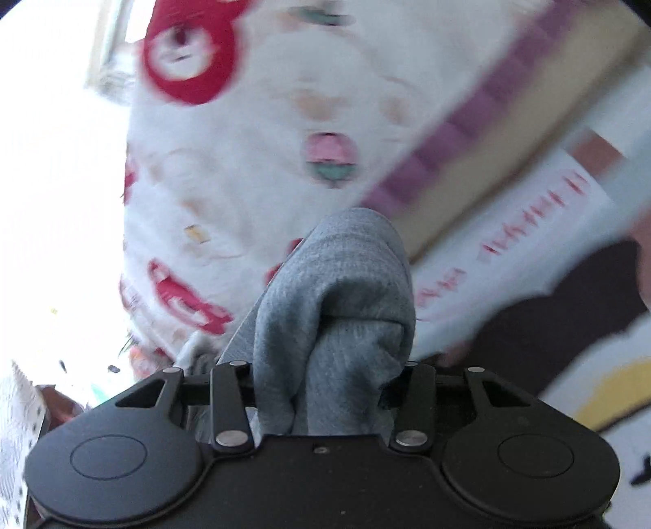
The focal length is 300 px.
Q: Next: the point at (125, 402) or the point at (403, 121), which is closer to the camera?
A: point at (125, 402)
Q: For this image, determine the depth of the point at (322, 178). Use centimeters. Number only.
A: 36.7
Q: Which is the more faraway one, the point at (411, 198) or the point at (276, 349)?
A: point at (411, 198)
